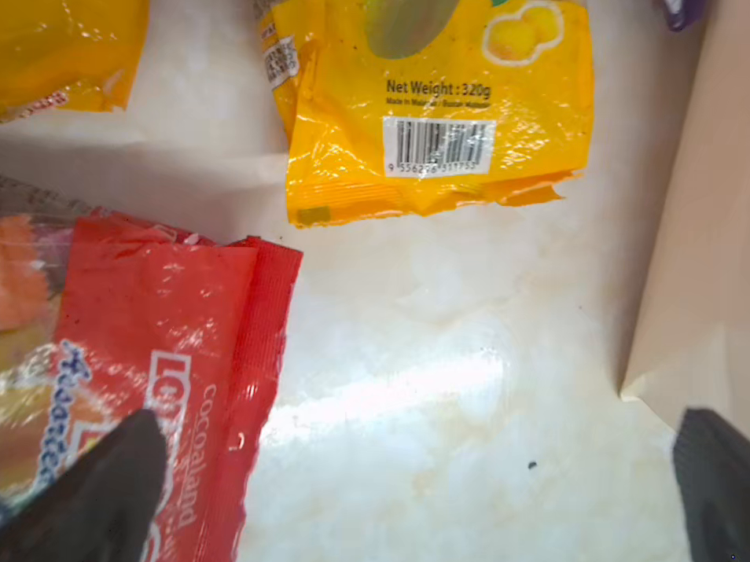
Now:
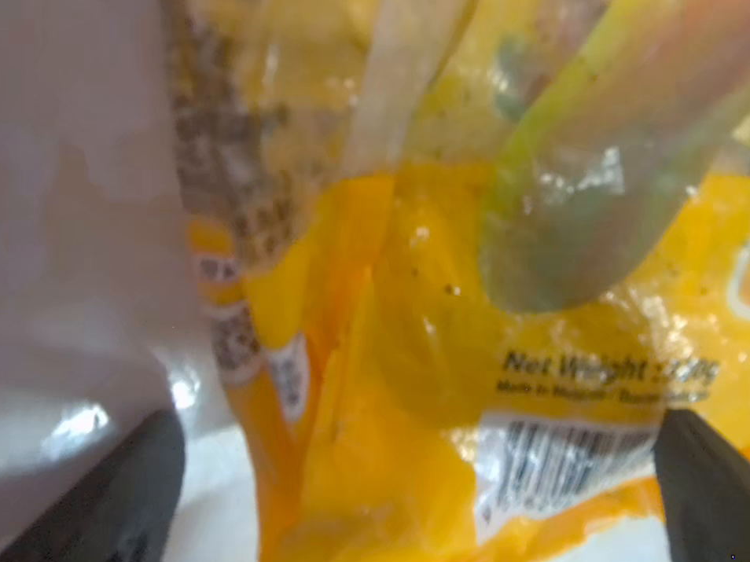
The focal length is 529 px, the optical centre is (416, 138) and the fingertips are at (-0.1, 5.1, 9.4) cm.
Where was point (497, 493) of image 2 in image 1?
[396, 158]
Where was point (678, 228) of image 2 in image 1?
[453, 20]
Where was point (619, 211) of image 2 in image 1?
[419, 9]
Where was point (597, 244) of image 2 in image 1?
[414, 25]
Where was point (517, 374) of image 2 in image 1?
[393, 91]
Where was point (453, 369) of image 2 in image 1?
[362, 84]
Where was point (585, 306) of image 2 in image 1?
[416, 55]
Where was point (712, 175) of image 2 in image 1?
out of view
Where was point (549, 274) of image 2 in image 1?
[395, 39]
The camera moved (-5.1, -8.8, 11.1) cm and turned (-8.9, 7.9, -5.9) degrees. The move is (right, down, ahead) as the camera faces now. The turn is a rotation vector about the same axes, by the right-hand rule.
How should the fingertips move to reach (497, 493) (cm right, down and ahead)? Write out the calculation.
Match in image 1: (396, 158)
Lens distortion: small
Without the rotation = (396, 158) rotated by (8.9, -7.9, 5.9) degrees = (324, 69)
Shift in y = 69 - 493 = -424 px
Pixels from centre = 69 - 138 = -69 px
Depth = (focal length × move down - pixels from centre × move ahead) / shift = (529 × (-8.8) - (-69) × 11.1) / (-424) = (-4655.2 - (-765.9)) / (-424) = -3889.3 / (-424) = 9.2 cm
Right of the camera ≈ 1.4 cm
Down from the camera ≈ 5.8 cm
From the fingertips = (right, down, depth) - fingertips = (1.4, 5.8, 9.2) - (-0.1, 5.1, 9.4) = (1.5, 0.7, -0.2) cm
Between the fingers? yes
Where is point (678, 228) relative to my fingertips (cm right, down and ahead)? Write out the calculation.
Match in image 1: (453, 20)
Lens distortion: small
Without the rotation = (453, 20) rotated by (8.9, -7.9, 5.9) degrees = (397, -69)
Shift in y = -69 - 228 = -297 px
Pixels from centre = -69 - 138 = -207 px
Depth = (focal length × move down - pixels from centre × move ahead) / shift = (529 × (-8.8) - (-207) × 11.1) / (-297) = (-4655.2 - (-2297.7)) / (-297) = -2357.5 / (-297) = 7.9 cm
Right of the camera = (x - centre x) × depth / focal length = (678 - 416) × 7.9 / 529 = 3.9 cm
Down from the camera = (y - centre y) × depth / focal length = (228 - 138) × 7.9 / 529 = 1.3 cm
From the fingertips = (right, down, depth) - fingertips = (3.9, 1.3, 7.9) - (-0.1, 5.1, 9.4) = (4.0, -3.8, -1.5) cm
Between the fingers? no
